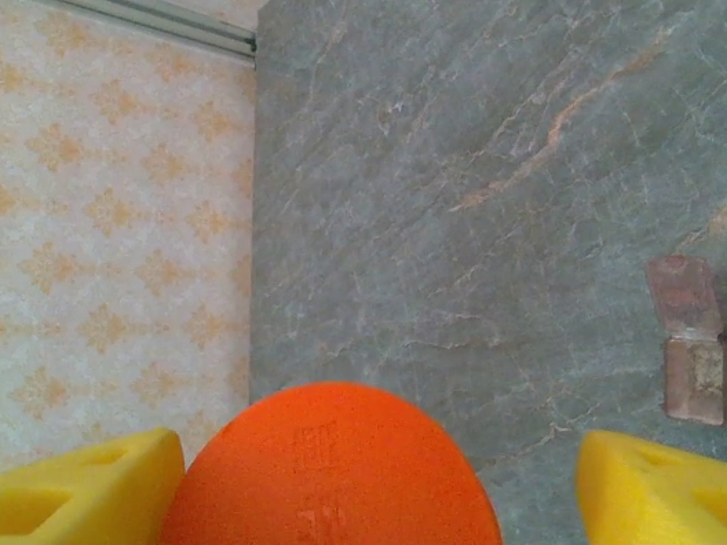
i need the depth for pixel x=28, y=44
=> 63 cm
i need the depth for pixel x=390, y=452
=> 8 cm
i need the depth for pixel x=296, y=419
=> 9 cm
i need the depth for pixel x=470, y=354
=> 38 cm
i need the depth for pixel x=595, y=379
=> 30 cm
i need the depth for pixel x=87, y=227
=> 66 cm
